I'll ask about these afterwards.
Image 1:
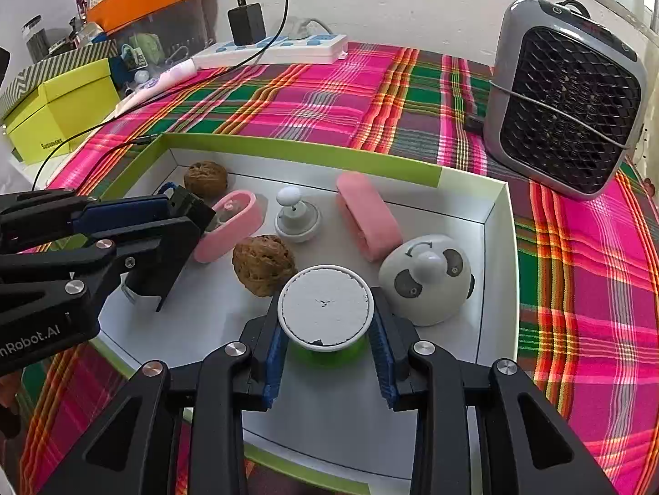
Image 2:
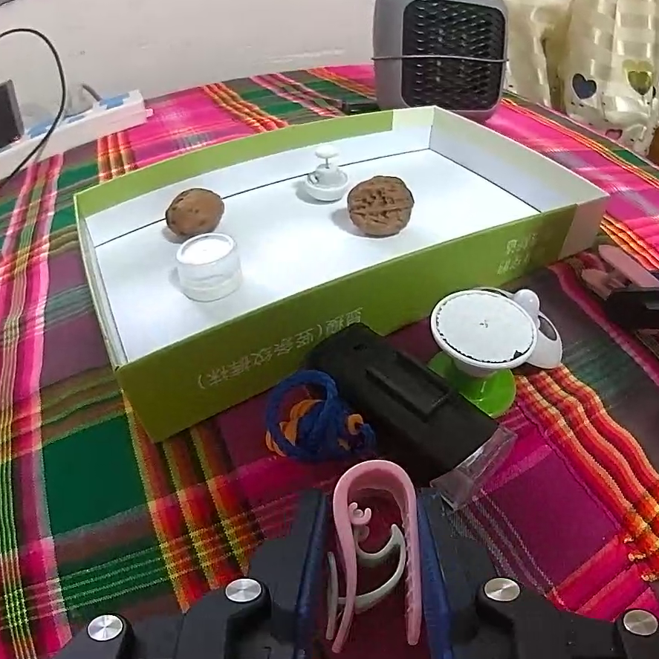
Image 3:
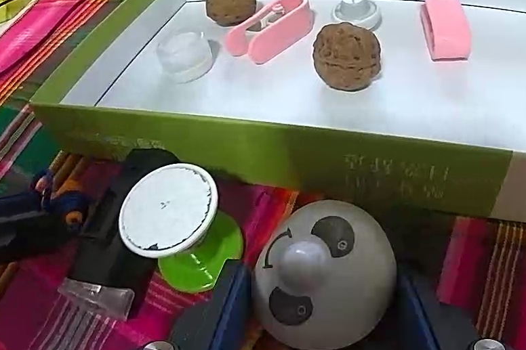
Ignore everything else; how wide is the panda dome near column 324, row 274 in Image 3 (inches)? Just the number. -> 1.5
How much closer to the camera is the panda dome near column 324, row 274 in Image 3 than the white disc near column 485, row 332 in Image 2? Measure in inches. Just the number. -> 1.1
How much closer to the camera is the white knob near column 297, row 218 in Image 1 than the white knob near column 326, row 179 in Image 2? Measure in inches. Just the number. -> 3.4
